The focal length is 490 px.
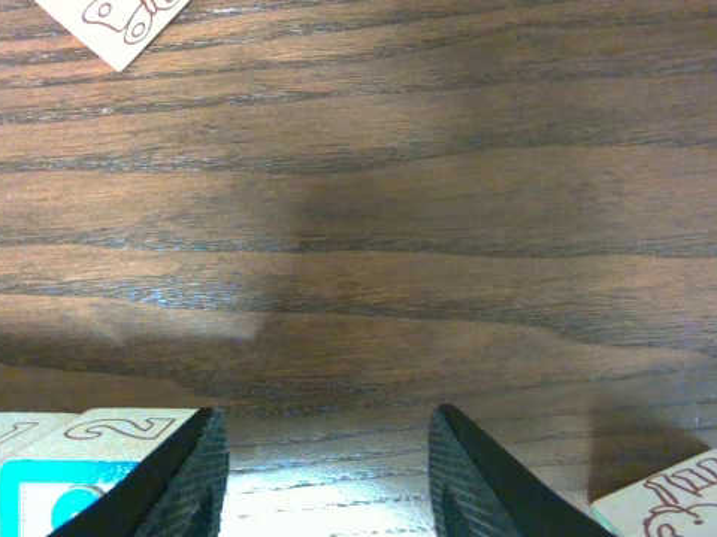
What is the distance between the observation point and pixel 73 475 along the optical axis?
3.24 inches

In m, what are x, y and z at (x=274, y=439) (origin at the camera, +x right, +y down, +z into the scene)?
(-0.020, 0.040, 0.111)

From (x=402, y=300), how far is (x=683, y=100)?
0.077 m

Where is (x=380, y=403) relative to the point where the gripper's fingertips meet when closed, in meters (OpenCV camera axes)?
(0.012, -0.003, 0.017)

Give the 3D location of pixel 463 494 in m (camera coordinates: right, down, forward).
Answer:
(0.015, 0.032, 0.070)

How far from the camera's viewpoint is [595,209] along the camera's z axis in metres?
0.113

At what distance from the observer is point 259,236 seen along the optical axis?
11.1cm

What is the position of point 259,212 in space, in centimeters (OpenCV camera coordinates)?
(-2.3, -1.3, 11.1)

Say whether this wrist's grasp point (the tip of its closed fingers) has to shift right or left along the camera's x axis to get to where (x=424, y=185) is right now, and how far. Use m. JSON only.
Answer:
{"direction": "right", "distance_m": 0.023}

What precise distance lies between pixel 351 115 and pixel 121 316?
71mm

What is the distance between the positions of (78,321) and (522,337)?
103 mm

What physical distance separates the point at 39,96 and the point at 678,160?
0.488 ft

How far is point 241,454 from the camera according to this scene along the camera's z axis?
11.1 centimetres

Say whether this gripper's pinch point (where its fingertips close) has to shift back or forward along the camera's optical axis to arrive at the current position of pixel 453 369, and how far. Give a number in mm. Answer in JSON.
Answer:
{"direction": "forward", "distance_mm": 18}

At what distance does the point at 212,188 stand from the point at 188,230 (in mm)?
11

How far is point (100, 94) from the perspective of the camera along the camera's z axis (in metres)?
0.110

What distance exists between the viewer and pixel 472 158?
11.2cm

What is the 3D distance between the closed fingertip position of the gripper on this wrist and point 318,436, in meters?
0.017

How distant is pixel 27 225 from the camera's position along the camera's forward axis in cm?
10.9

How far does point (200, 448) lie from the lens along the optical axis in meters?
0.079

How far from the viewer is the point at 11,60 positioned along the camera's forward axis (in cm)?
10.9

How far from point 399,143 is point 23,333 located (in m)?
0.100
